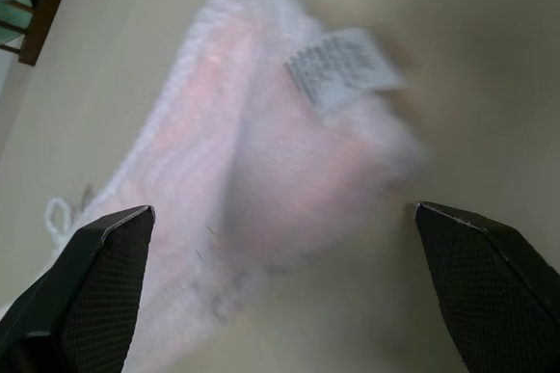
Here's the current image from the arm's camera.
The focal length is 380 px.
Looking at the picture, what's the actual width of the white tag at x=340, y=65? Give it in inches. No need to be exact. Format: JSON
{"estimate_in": 1}
